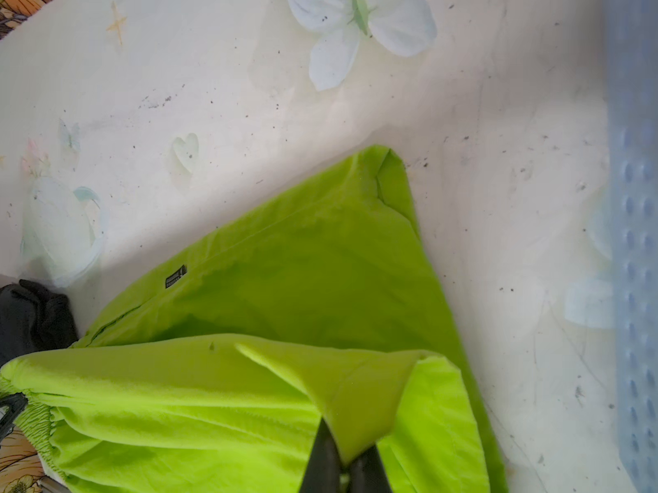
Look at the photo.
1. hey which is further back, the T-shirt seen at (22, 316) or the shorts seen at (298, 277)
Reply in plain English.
The T-shirt is the farther one.
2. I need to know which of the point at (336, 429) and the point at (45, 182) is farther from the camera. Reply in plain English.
The farther one is the point at (45, 182).
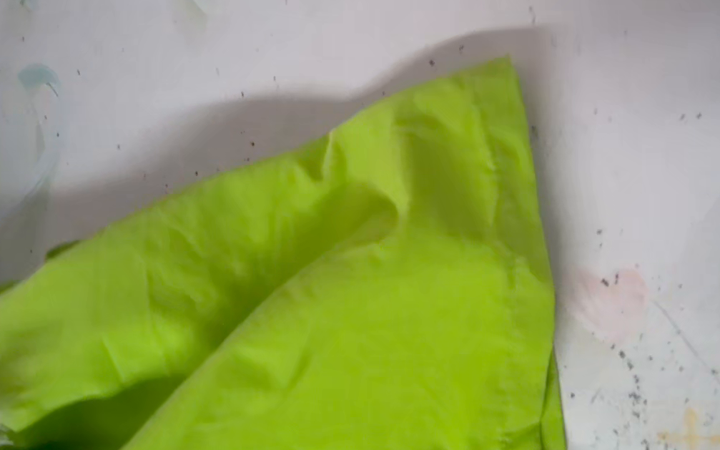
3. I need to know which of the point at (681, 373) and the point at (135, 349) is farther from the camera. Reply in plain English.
The farther one is the point at (135, 349).
